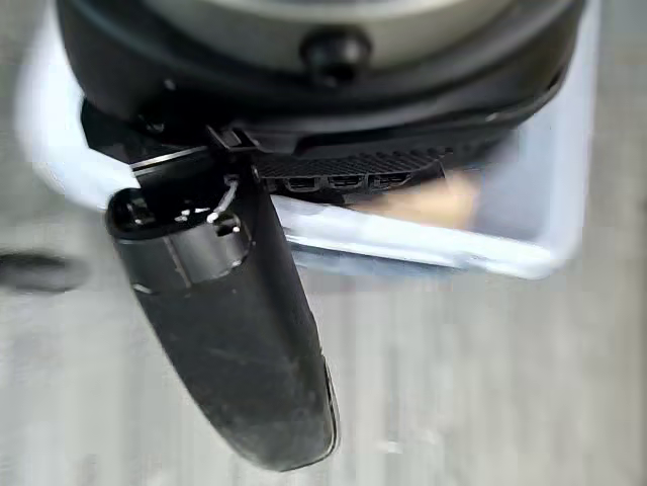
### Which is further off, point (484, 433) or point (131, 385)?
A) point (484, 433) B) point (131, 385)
A

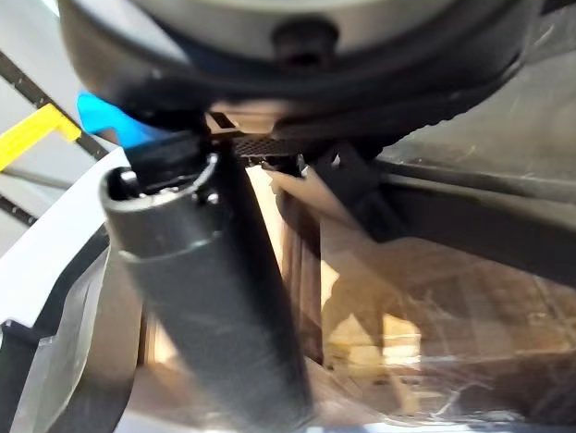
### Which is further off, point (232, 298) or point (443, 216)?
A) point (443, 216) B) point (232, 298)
A

